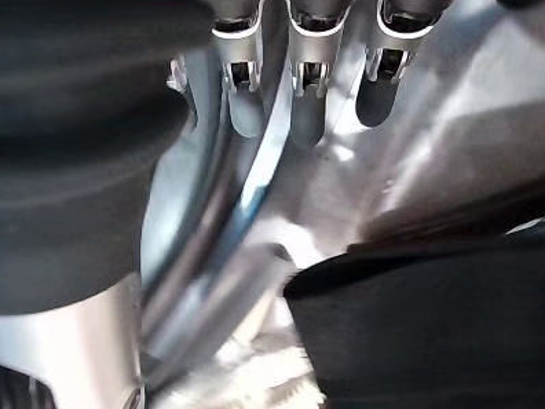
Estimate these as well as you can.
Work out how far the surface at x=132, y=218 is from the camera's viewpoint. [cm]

7.3 cm

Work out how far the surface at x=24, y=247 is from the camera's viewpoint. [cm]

6.3 cm

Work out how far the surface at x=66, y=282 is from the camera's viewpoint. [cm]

7.0 cm

